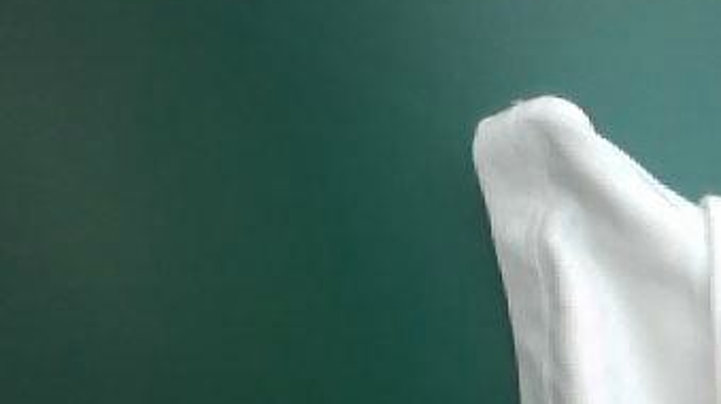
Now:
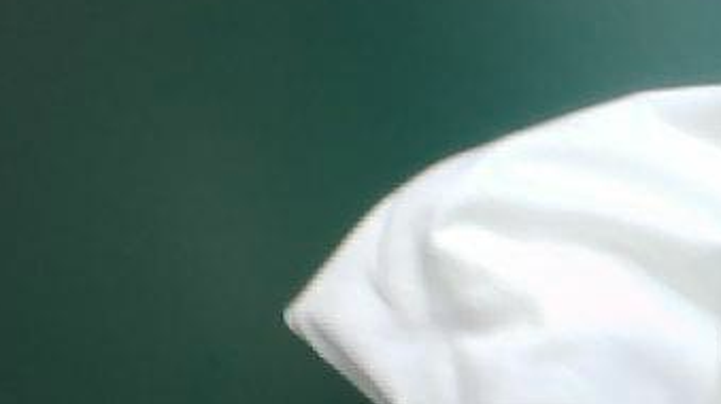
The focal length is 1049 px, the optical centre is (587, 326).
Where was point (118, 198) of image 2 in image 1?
out of view
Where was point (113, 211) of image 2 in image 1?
out of view
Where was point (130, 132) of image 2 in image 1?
out of view
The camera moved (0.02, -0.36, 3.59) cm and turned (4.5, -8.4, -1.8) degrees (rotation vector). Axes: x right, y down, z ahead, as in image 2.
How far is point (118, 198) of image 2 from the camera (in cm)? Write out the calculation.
Same point in image 1: out of view, so can't triangulate
Depth by eye ≈ 32.6 cm
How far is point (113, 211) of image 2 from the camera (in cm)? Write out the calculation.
Same point in image 1: out of view, so can't triangulate
Depth by eye ≈ 32.6 cm
